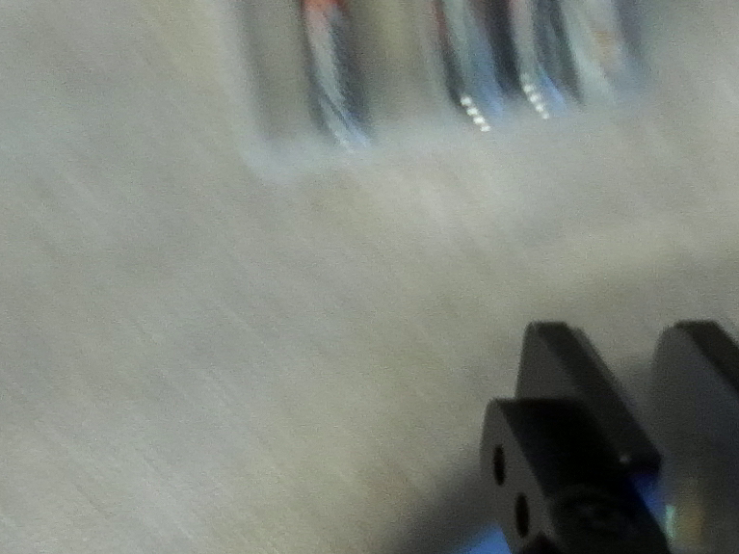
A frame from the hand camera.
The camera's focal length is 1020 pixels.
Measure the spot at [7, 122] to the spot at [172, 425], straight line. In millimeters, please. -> 95 millimeters
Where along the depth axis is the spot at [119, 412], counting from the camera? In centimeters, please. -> 28 centimeters
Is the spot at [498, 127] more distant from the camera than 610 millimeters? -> no
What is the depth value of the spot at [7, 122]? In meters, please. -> 0.27 meters
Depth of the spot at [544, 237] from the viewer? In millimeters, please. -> 280 millimeters
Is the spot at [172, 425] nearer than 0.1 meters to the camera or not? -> no
